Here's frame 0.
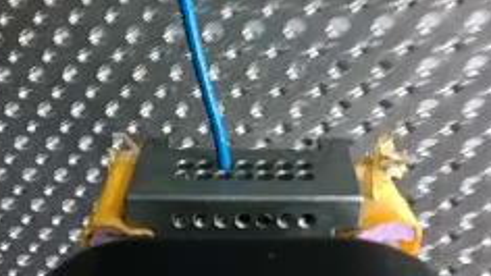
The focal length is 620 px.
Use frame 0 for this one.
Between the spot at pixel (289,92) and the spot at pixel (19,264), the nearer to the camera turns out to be the spot at pixel (289,92).
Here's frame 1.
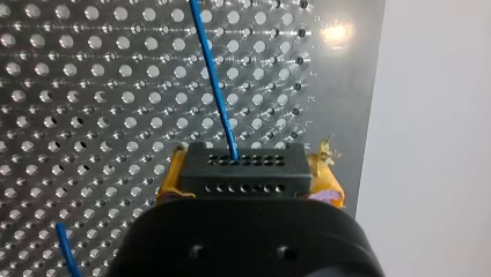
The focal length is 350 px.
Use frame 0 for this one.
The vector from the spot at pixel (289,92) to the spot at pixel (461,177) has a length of 9.2 centimetres.
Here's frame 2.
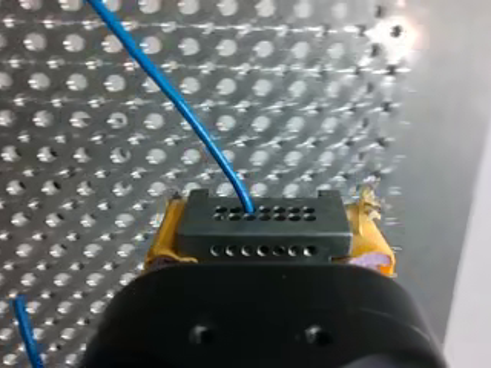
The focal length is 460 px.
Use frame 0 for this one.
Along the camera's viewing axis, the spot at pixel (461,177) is 30.2 centimetres out.
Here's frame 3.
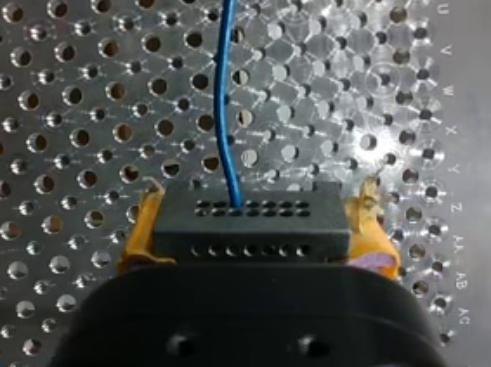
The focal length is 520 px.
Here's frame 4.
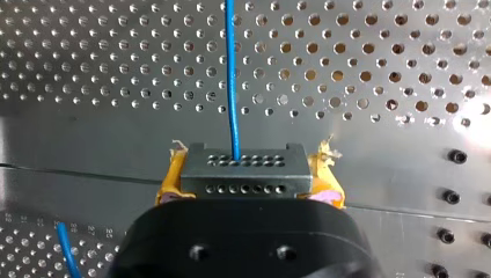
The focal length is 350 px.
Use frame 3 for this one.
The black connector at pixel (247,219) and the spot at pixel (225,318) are 3.6 centimetres apart.
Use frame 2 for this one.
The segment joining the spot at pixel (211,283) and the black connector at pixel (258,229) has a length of 3.3 centimetres.
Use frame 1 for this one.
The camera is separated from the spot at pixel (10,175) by 28.4 centimetres.
